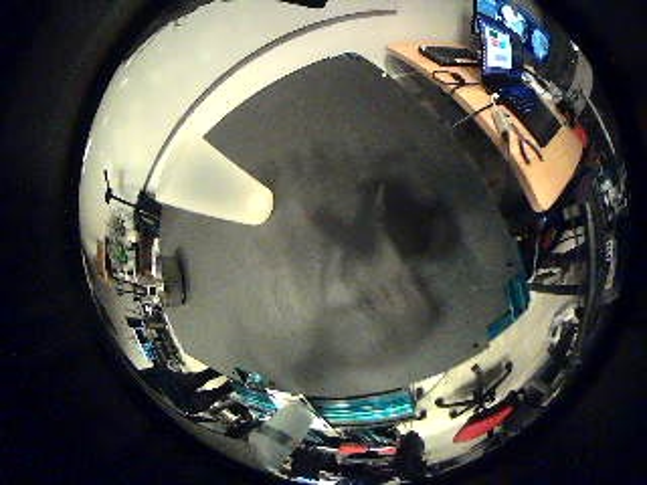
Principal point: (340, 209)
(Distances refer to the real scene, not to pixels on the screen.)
[INFO] pixel (269,126) to pixel (282,144) straight line: 99 mm.
[INFO] nearer to lens (pixel (269,126) / pixel (403,126)): Pixel (403,126).
[INFO] 3D dist pixel (488,247) to pixel (403,126): 253 mm.
[INFO] camera range to pixel (282,144): 301 mm.
[INFO] camera range gap pixel (488,247) over pixel (221,201): 26 mm.
